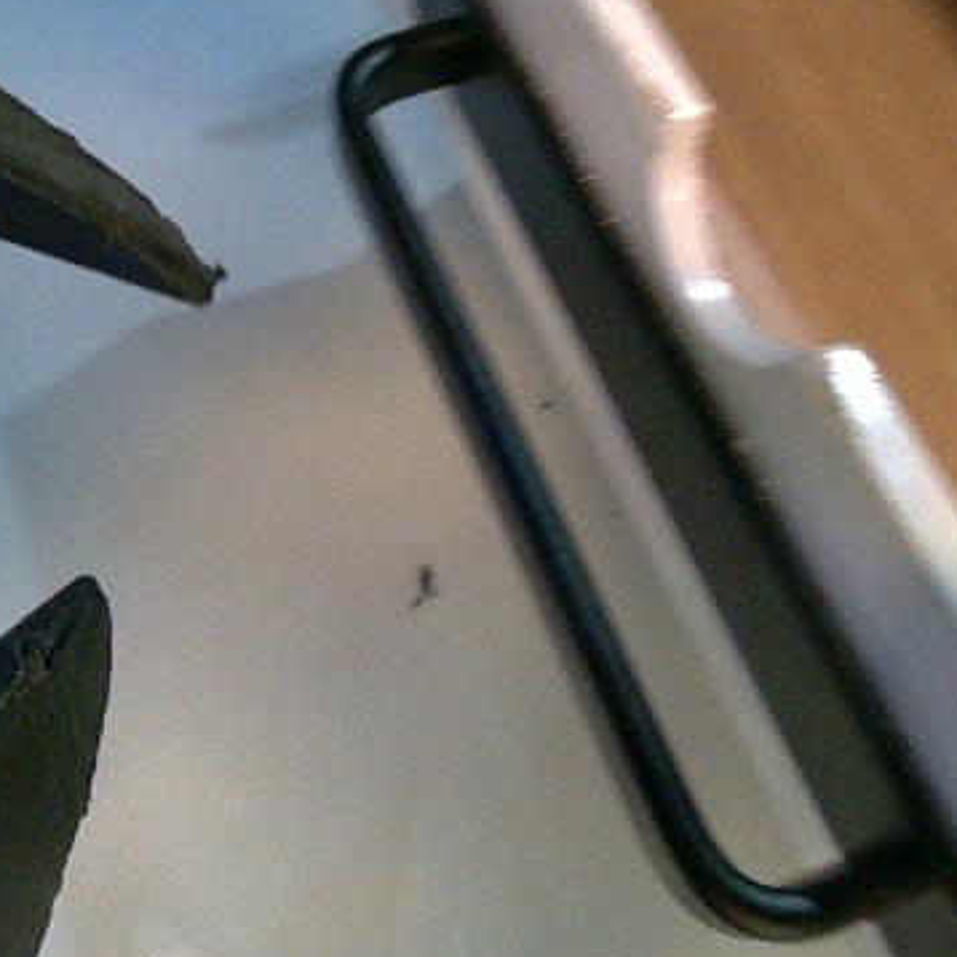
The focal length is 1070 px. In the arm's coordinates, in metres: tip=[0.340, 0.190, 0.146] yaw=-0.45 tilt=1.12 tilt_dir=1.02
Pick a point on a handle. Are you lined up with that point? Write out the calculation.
Handle: at (434, 57)
Where the gripper would land if lowered straight down: (301, 917)
Gap right in the image ≈ -0.005 m (measured in the arm's xy plane; from this camera angle, the point appears right of the landing spot)
Gap up in the image ≈ 0.130 m
Image right, in the arm's axes = (cos(yaw), sin(yaw)) = (cos(-0.45), sin(-0.45)) = (0.900, -0.435)
Image up, in the arm's axes = (-sin(yaw), cos(yaw)) = (0.435, 0.900)
Move = gap right × image right + gap up × image up = -0.005 × (0.900, -0.435) + 0.130 × (0.435, 0.900) = (0.052, 0.119) m
New position = tip + move = (0.340, 0.190) + (0.052, 0.119) = (0.392, 0.309) m
Distance to move = √(0.052² + 0.119²) = 0.130 m
Lined up (within 0.02 m)? 0.130 ≥ 0.02, so no
